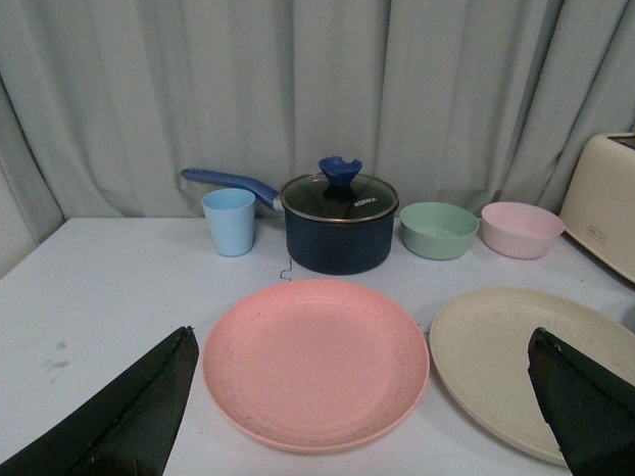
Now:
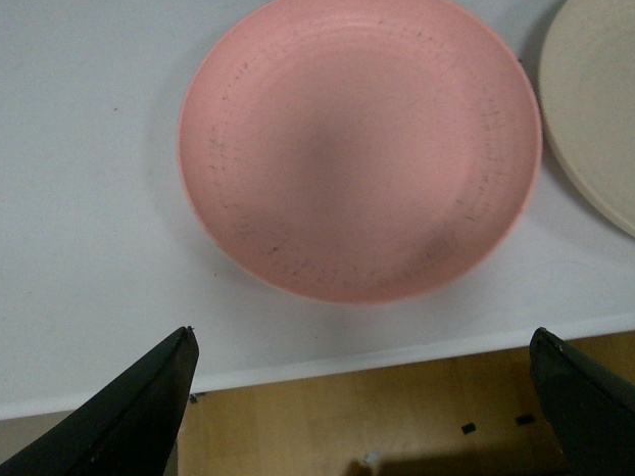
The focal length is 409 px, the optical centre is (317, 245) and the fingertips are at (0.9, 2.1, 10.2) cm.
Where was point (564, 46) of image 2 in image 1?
[450, 327]
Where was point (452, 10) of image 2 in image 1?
[385, 301]
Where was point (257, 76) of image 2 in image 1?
[264, 320]
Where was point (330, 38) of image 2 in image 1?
[312, 307]
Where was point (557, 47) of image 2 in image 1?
[446, 327]
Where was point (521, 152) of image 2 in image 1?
[419, 377]
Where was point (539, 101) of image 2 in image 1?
[435, 353]
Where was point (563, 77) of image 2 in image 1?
[449, 342]
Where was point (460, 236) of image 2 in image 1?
[377, 425]
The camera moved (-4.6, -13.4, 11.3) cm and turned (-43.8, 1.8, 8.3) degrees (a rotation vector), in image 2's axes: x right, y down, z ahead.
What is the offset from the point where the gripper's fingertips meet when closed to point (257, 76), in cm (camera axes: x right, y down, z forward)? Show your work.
In image 1: (264, 320)
Lens distortion: small
With the camera's turn undone = (264, 320) rotated by (43.8, -1.8, -8.3) degrees = (227, -13)
Parallax in y = -13 - 76 = -89 px
Pixels from centre = -13 - 245 = -258 px
Depth = (focal length × move down - pixels from centre × move ahead) / parallax = (409 × (-13.4) - (-258) × 11.3) / (-89) = (-5480.6 - (-2915.4)) / (-89) = -2565.2 / (-89) = 28.8 cm
Right of the camera = (x - centre x) × depth / focal length = (257 - 317) × 28.8 / 409 = -4.2 cm
Down from the camera = (y - centre y) × depth / focal length = (76 - 245) × 28.8 / 409 = -11.9 cm
From the fingertips = (right, down, depth) - fingertips = (-4.2, -11.9, 28.8) - (0.9, 2.1, 10.2) = (-5.1, -14.0, 18.6) cm
Would the fingertips close on that exact spot? no
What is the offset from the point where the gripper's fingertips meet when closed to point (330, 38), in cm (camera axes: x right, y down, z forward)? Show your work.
In image 1: (312, 307)
Lens distortion: small
With the camera's turn undone = (312, 307) rotated by (43.8, -1.8, -8.3) degrees = (280, -41)
Parallax in y = -41 - 38 = -79 px
Pixels from centre = -41 - 245 = -286 px
Depth = (focal length × move down - pixels from centre × move ahead) / parallax = (409 × (-13.4) - (-286) × 11.3) / (-79) = (-5480.6 - (-3231.8)) / (-79) = -2248.8 / (-79) = 28.5 cm
Right of the camera = (x - centre x) × depth / focal length = (330 - 317) × 28.5 / 409 = 0.9 cm
Down from the camera = (y - centre y) × depth / focal length = (38 - 245) × 28.5 / 409 = -14.4 cm
From the fingertips = (right, down, depth) - fingertips = (0.9, -14.4, 28.5) - (0.9, 2.1, 10.2) = (0.0, -16.5, 18.3) cm
Would the fingertips close on that exact spot? no
